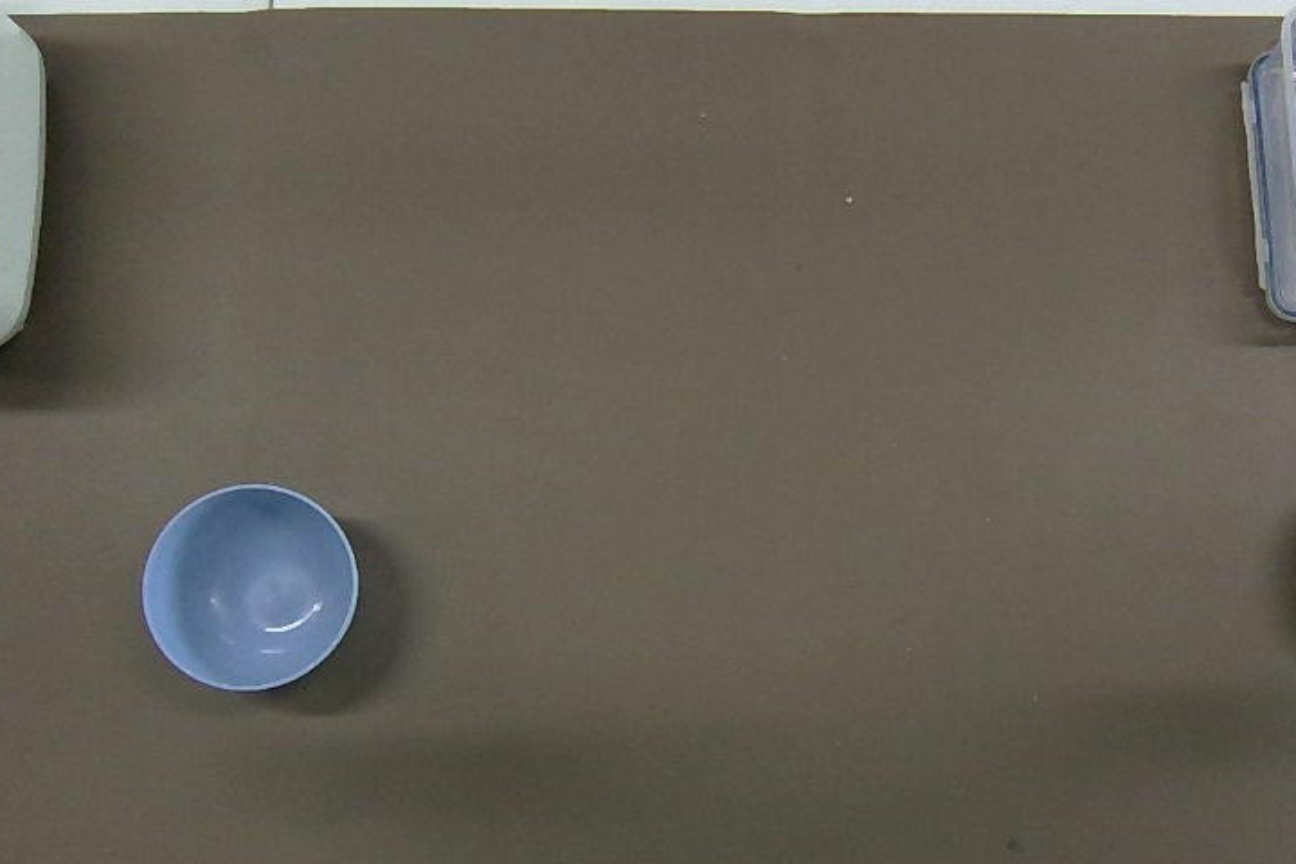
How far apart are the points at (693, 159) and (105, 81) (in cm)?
43.4
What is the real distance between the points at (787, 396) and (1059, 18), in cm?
34.3
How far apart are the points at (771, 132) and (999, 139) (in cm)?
16.5
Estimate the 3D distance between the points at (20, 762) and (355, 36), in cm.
56.0
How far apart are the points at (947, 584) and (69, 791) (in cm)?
61.6
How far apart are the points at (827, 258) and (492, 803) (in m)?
0.447
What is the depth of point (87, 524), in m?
0.854
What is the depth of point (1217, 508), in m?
0.861
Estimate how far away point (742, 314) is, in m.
0.880
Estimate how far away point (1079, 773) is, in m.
0.842
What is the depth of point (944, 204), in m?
0.886
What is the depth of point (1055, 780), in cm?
83.9
